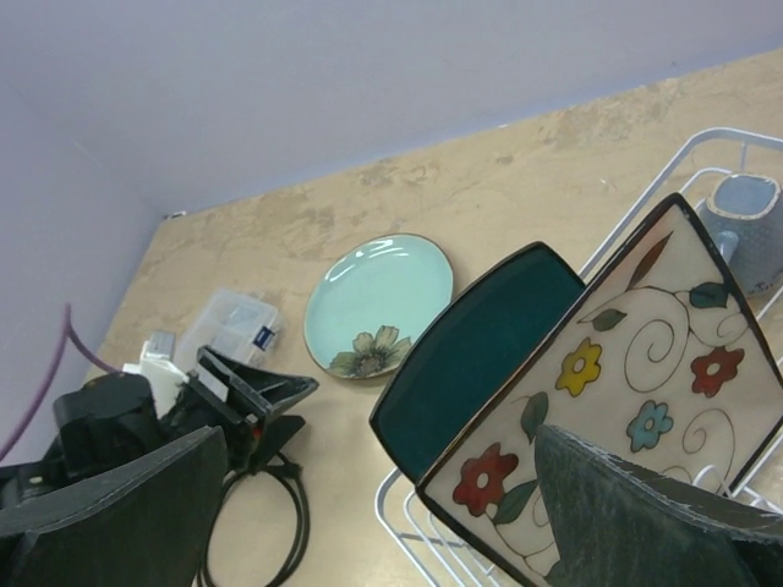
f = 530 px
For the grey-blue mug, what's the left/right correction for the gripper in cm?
25.8 centimeters to the right to line up with the grey-blue mug.
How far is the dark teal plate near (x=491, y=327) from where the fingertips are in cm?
My estimate: 22.4 centimeters.
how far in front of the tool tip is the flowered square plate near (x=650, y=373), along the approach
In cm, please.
11.8 centimeters along the approach axis.
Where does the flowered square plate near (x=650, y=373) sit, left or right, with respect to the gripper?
Right for the flowered square plate near (x=650, y=373).
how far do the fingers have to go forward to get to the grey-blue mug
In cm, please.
About 22.7 centimeters, forward only.
